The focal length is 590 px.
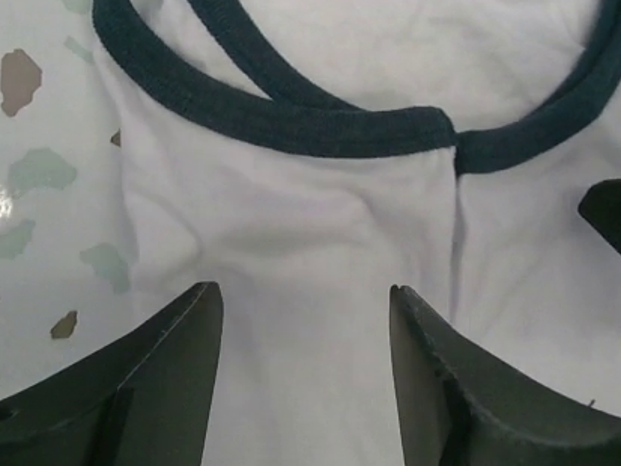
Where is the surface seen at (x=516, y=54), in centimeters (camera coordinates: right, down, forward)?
(8.7, -7.5, 23.8)

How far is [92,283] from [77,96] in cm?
6.0

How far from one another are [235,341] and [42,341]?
61mm

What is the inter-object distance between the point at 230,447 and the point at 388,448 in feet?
0.197

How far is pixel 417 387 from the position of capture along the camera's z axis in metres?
0.104

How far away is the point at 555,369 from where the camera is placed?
24.7cm

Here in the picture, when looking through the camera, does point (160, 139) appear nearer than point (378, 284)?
Yes

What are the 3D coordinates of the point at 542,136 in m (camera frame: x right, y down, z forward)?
(0.092, -0.039, 0.227)

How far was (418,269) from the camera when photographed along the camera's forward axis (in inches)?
8.91

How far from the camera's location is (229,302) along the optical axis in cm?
20.5

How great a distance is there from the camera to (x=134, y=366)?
0.093 meters

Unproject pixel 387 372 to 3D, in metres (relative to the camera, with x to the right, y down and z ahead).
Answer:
(0.029, 0.052, 0.223)

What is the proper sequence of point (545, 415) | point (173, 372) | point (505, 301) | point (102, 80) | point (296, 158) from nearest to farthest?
1. point (545, 415)
2. point (173, 372)
3. point (102, 80)
4. point (296, 158)
5. point (505, 301)

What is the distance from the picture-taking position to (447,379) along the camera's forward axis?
86 millimetres

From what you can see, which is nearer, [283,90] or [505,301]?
[283,90]

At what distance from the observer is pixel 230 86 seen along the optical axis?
198 millimetres

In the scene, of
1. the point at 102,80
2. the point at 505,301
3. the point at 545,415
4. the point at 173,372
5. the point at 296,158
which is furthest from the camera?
the point at 505,301

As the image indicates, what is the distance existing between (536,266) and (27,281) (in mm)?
191

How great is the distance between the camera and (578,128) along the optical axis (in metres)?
0.232

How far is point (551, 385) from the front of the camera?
0.247 meters

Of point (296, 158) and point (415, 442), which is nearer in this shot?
point (415, 442)

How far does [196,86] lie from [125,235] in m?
0.054

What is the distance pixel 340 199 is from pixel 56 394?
146 millimetres
